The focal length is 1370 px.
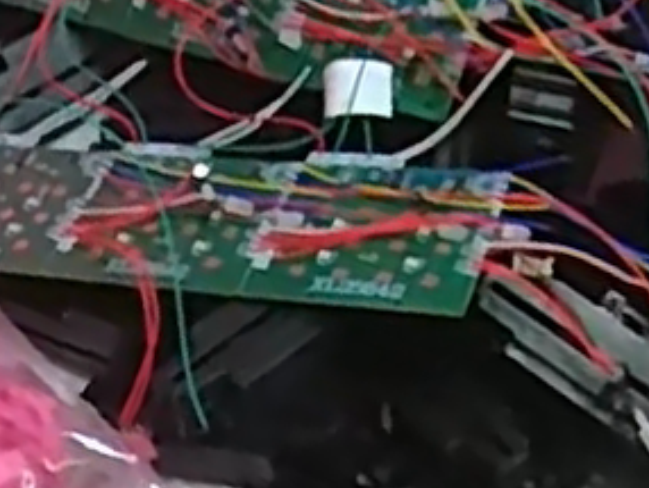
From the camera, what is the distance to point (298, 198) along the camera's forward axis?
461 mm

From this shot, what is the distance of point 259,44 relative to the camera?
51.8cm

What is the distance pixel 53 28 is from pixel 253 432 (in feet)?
0.73

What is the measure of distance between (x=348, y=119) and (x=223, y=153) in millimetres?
47

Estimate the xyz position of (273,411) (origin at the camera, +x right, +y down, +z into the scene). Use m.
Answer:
(-0.016, 0.052, 0.420)

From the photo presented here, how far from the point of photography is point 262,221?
17.96 inches

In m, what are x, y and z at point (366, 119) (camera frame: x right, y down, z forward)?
(0.014, -0.044, 0.482)

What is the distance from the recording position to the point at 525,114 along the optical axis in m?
0.46

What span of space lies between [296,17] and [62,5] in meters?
0.11

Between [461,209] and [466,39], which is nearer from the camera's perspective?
[461,209]

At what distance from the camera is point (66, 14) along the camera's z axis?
22.06 inches

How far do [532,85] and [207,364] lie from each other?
15.0 centimetres

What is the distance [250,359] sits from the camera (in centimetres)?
42.2

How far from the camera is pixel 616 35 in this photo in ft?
1.53

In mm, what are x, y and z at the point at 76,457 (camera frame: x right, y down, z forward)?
(-85, 73, 459)

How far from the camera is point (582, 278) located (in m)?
0.45

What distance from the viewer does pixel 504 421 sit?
17.60 inches

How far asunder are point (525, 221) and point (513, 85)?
0.06 meters

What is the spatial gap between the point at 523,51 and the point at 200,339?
0.15 m

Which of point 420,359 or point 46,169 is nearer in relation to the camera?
point 420,359
